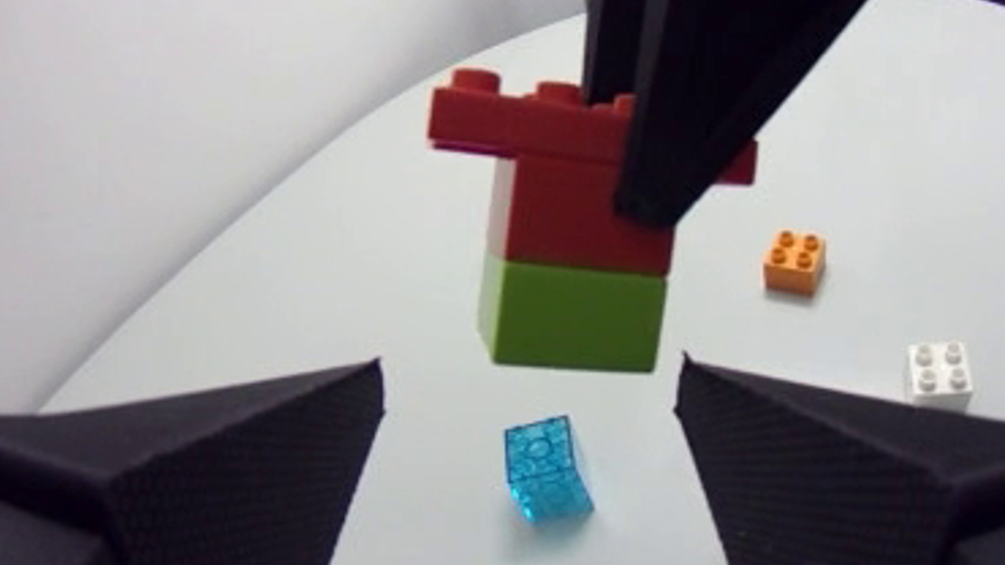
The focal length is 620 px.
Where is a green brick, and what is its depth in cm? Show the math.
Pixel: (569, 316)
Endpoints: (562, 366), (576, 269)
Size in pixels = sqrt((576 - 562)**2 + (366 - 269)**2) = 98 px
True size ~ 1.8 cm
Distance = focal length * true size / size in pixels = 620 * 1.8 / 98 = 11.4 cm
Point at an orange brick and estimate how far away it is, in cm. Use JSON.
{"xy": [799, 248], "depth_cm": 34.0}
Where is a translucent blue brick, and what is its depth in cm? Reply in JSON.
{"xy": [544, 482], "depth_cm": 25.3}
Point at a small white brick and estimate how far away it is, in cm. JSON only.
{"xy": [938, 359], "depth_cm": 24.3}
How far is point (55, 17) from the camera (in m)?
0.48
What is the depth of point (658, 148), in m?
0.10
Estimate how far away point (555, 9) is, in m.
1.21
